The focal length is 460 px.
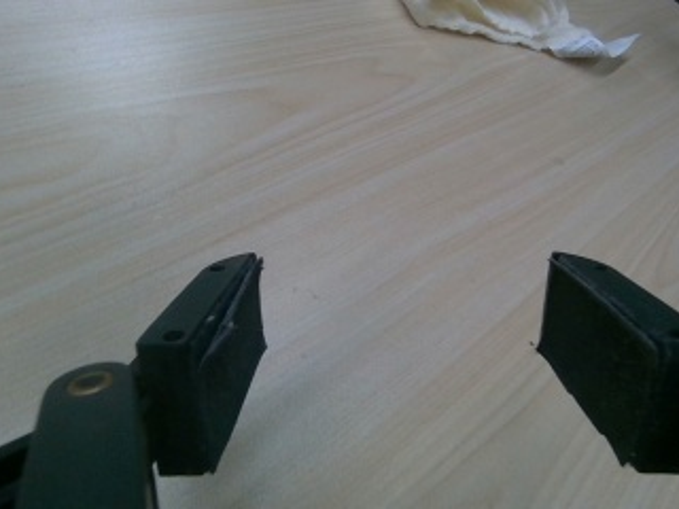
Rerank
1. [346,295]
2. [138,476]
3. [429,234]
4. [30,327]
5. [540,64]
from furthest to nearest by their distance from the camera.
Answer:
[540,64] → [429,234] → [346,295] → [30,327] → [138,476]

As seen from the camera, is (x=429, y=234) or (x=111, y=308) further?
(x=429, y=234)

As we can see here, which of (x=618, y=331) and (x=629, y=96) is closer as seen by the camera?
(x=618, y=331)

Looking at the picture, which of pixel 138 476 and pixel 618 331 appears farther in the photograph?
pixel 618 331

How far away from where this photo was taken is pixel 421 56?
10.84 inches

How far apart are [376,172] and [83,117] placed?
121mm

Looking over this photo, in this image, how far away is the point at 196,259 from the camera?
16.3 cm

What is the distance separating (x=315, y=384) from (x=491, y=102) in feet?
0.660

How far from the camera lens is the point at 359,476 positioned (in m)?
0.137

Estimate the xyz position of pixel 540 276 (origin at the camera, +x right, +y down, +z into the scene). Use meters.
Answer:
(0.089, 0.010, 0.200)

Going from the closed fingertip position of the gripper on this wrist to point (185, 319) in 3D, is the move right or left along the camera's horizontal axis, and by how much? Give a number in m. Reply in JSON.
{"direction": "left", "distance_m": 0.039}

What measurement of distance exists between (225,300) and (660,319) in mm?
71

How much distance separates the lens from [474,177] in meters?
0.225

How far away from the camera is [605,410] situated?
0.253ft

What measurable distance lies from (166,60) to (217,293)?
0.577ft

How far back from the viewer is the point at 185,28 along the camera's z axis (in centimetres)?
23.3

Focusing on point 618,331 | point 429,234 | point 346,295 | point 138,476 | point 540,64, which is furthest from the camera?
point 540,64

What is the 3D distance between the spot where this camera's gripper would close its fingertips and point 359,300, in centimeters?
5.9

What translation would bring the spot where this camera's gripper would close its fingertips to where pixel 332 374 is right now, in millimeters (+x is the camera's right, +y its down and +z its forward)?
(-17, 32, 39)

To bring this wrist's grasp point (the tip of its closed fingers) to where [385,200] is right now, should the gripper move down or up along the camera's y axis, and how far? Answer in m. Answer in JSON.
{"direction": "up", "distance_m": 0.031}

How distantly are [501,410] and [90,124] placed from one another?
0.190 meters

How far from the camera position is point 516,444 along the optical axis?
0.155 m

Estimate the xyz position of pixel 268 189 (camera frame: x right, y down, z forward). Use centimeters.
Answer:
(-2.9, -2.6, 18.8)

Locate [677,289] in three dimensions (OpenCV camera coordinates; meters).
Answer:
(0.167, 0.017, 0.219)

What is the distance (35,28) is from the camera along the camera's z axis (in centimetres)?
20.6

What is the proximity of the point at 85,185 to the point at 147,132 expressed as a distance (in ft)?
0.114

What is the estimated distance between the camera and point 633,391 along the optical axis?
69mm
